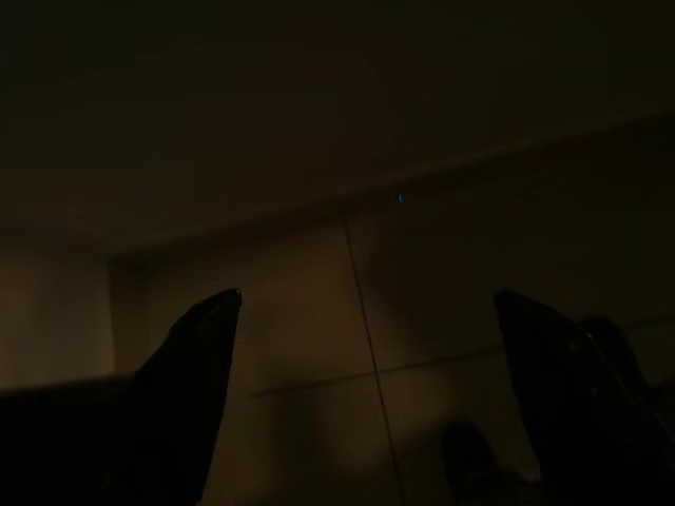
* **estimated depth of point (x=103, y=358):** 634mm
* **depth reading for point (x=367, y=443):** 615mm
* **point-to-point distance point (x=360, y=351)–point (x=417, y=388):** 98mm
* **true distance point (x=367, y=443) to point (x=406, y=426):** 61mm
